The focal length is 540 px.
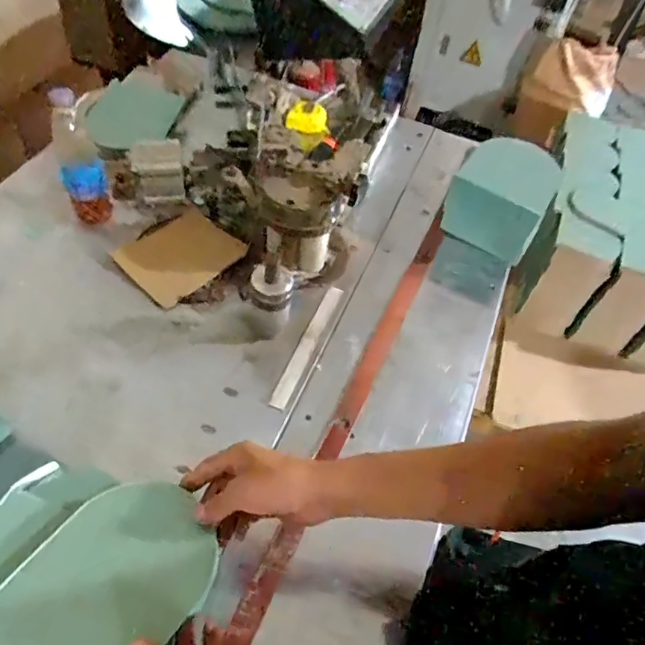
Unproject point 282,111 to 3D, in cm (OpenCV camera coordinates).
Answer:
(-8.1, -42.2, 110.7)

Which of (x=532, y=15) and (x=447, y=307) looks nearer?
(x=447, y=307)

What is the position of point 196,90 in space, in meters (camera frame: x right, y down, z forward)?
(-0.265, -0.486, 1.158)

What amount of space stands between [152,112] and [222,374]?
661 mm

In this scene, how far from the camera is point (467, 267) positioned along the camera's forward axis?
93.2 centimetres

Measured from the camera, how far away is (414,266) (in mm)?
920

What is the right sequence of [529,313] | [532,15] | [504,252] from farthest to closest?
[532,15] → [529,313] → [504,252]

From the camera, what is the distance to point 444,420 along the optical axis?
741 millimetres

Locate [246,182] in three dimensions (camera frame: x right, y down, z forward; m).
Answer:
(-0.114, -0.209, 0.820)

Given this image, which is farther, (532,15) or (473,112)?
(473,112)

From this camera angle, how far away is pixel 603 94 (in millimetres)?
2152

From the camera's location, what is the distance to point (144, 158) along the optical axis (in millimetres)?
872

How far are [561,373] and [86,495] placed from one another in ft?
5.062

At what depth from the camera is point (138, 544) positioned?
1.499ft

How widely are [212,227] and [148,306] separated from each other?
178 mm

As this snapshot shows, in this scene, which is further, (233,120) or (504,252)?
(233,120)

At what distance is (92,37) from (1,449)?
1.156 meters

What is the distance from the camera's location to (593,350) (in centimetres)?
168.7

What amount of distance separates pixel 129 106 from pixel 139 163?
0.304 metres

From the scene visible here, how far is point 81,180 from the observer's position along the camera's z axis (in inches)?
33.51

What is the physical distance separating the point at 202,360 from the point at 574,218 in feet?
3.929

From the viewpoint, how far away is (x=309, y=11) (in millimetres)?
1086

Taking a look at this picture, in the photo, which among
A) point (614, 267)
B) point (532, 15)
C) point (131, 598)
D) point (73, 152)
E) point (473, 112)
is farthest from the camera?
point (473, 112)
